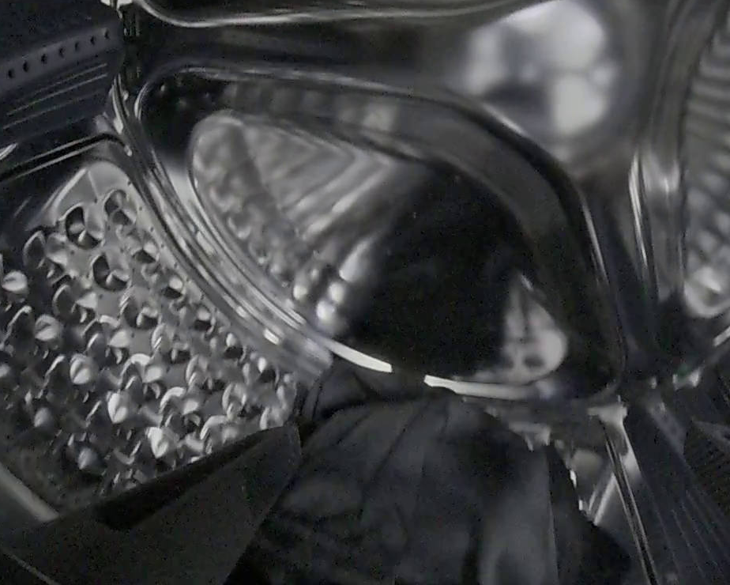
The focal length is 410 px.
- Between pixel x=125, y=149 and pixel x=498, y=29, what's closest to the camera?
Options: pixel x=125, y=149 | pixel x=498, y=29
- pixel x=498, y=29
- how far away is pixel x=587, y=20 from the camera in this shot
Options: 2 centimetres | 7 centimetres | 13 centimetres | 4 centimetres
- 13 centimetres
- What is the depth separation between pixel x=192, y=33 and pixel x=259, y=188, the farther of the two?
Options: 5 centimetres | 1 centimetre | 2 centimetres
- 5 centimetres
- how much farther is pixel x=660, y=237 compared to pixel x=379, y=498
Options: 4 centimetres | 7 centimetres
- 4 centimetres
- how far is pixel x=125, y=149 from pixel x=379, y=498 in real life
Options: 49 centimetres | 24 centimetres
- 24 centimetres
